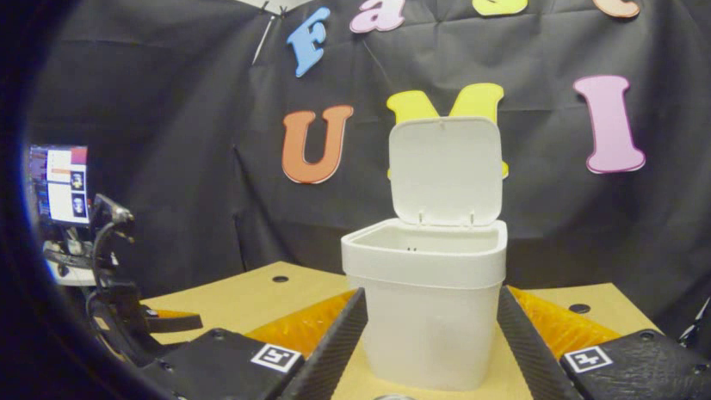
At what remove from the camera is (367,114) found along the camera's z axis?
863mm

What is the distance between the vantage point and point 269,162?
108.0cm

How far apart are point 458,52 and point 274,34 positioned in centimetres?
102.9

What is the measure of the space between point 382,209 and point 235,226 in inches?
28.85

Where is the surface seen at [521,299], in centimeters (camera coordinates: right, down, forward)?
(8.1, 6.2, 11.6)

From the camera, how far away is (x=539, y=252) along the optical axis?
1.947 feet

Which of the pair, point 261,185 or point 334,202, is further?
point 261,185

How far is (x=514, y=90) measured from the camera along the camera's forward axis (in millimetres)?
604

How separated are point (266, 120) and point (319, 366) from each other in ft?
3.850

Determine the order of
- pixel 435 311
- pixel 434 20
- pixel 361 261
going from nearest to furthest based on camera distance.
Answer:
pixel 435 311 < pixel 361 261 < pixel 434 20

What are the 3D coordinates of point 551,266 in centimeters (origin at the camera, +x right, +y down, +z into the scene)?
(50.2, 22.1, 58.2)

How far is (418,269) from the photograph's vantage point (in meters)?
0.283

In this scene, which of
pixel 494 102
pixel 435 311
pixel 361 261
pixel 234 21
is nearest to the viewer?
pixel 435 311

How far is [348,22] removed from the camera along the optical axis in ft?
3.071

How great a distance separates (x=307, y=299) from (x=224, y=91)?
41.47 inches

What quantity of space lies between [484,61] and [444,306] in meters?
0.758

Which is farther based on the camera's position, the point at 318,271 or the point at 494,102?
the point at 318,271

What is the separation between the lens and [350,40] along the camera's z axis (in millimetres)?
923

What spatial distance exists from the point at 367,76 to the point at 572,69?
2.196 feet

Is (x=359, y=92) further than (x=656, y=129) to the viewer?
Yes

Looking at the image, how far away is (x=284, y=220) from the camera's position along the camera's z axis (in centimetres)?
105.1

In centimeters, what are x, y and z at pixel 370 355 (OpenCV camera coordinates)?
(0.2, 26.8, 35.8)

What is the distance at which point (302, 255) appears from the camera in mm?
1027
